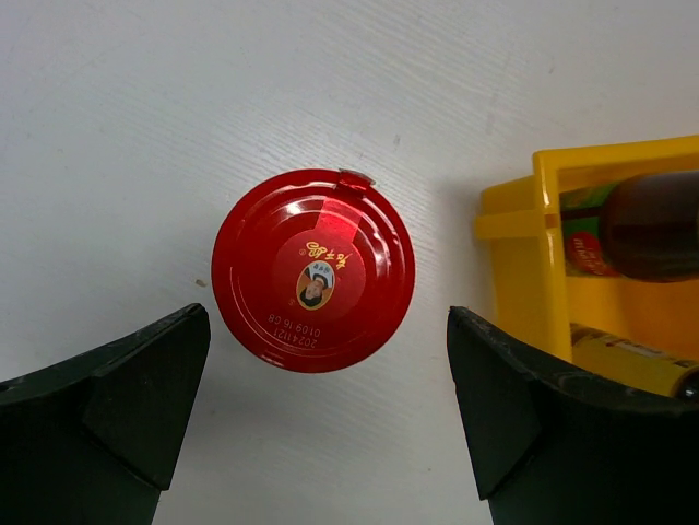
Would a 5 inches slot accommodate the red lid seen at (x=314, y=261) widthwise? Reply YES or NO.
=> YES
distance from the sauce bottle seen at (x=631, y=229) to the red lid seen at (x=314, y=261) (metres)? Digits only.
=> 0.149
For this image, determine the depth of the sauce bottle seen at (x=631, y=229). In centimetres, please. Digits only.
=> 18.8
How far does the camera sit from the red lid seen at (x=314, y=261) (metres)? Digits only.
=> 0.134
